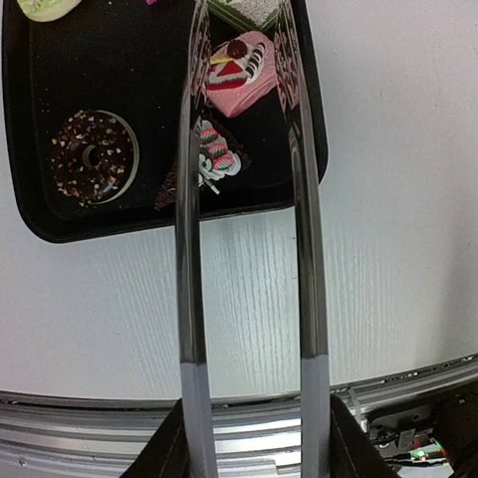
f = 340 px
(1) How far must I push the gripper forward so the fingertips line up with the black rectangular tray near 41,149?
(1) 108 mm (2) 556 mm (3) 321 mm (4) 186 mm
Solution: 4
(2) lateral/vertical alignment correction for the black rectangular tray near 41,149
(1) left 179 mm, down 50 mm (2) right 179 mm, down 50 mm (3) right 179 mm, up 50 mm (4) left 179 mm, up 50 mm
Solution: 4
